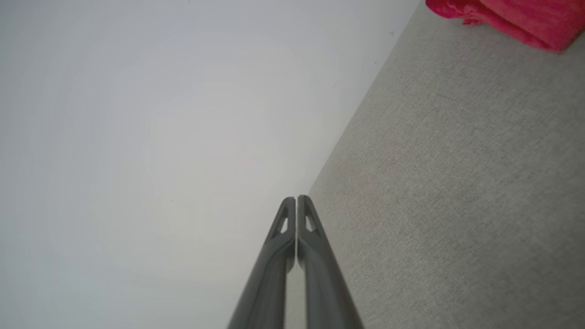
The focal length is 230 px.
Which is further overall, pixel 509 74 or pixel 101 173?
pixel 101 173

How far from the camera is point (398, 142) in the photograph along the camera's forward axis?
9.84 inches

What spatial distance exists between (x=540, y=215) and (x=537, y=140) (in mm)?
45

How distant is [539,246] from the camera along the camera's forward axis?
0.380ft

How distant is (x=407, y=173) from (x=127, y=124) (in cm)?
48.2

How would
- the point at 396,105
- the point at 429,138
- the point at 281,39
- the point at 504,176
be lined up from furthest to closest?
the point at 281,39 > the point at 396,105 > the point at 429,138 > the point at 504,176

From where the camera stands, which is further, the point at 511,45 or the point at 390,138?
the point at 390,138

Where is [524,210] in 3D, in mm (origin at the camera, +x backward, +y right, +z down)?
(-126, 138, 27)

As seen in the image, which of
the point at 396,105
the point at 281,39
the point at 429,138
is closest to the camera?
the point at 429,138

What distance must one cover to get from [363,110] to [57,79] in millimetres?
529

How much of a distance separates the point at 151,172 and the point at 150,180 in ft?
0.064

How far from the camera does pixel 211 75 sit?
408mm

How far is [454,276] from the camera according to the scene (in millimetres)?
153

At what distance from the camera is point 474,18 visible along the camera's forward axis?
18.2 cm

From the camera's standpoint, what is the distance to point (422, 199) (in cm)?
19.5

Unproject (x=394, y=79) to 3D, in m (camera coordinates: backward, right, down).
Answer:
(-0.306, 0.142, -0.116)

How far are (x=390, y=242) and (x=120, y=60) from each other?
493 millimetres

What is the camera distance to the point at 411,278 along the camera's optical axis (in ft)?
0.597

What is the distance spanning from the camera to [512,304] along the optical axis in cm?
11.9

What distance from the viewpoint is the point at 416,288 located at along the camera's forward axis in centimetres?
17.5

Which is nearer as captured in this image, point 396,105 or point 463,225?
point 463,225

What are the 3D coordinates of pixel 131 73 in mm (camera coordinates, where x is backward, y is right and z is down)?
(-388, -281, -160)

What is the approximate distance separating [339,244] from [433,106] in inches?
7.61
